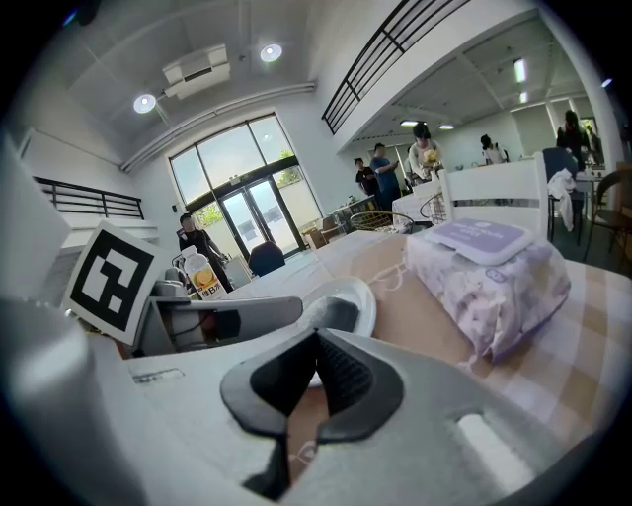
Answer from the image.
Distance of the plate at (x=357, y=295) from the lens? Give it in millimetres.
188 mm
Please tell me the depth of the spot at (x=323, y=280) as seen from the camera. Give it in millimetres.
302 mm
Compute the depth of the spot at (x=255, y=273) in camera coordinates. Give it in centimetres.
164.0 cm
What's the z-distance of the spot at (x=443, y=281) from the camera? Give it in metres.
0.110 m
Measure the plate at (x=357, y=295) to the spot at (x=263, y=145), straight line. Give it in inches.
189.0 in
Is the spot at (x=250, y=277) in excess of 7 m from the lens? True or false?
false
